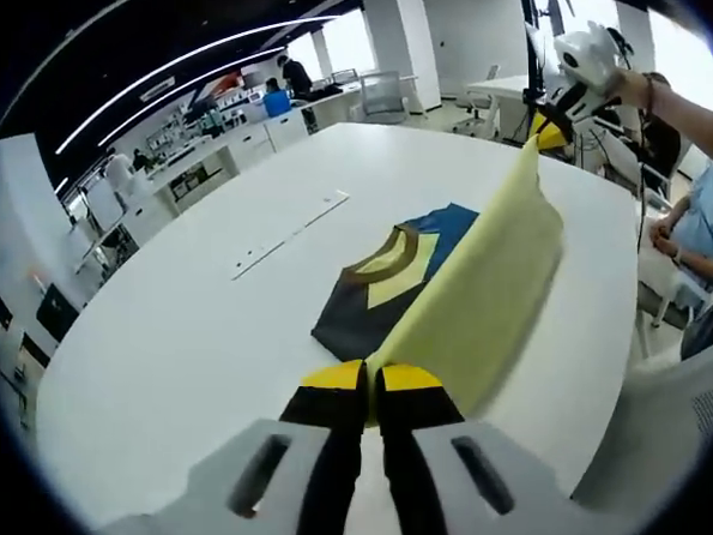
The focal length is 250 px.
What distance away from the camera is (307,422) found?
69 millimetres

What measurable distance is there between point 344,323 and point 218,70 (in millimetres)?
7126

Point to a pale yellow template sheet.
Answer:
(487, 274)

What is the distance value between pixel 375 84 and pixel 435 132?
2354 mm

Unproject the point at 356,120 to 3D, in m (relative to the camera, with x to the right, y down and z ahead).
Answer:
(-0.014, -1.718, 2.622)

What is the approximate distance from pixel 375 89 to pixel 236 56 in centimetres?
491.5

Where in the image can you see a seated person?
[706, 232]

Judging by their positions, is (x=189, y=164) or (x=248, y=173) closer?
(x=248, y=173)

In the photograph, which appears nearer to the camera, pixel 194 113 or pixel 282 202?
pixel 282 202

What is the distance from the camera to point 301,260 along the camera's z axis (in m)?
0.428

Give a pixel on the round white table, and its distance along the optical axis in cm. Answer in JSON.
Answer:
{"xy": [177, 334], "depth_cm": 37.3}

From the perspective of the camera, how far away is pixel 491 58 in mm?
2767

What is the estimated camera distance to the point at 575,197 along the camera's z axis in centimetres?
36.5

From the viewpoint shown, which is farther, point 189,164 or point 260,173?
point 189,164

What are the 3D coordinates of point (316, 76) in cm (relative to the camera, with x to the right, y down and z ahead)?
(-99.9, -451.3, 471.7)

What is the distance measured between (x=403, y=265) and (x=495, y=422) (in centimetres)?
24.0

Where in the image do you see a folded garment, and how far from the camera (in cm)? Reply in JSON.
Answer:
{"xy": [385, 289], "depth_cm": 33.3}

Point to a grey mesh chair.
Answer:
(674, 419)

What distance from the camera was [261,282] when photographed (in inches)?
16.27

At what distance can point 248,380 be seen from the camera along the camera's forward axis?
288mm

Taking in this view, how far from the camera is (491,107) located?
5.598 feet

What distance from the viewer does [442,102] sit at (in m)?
4.025
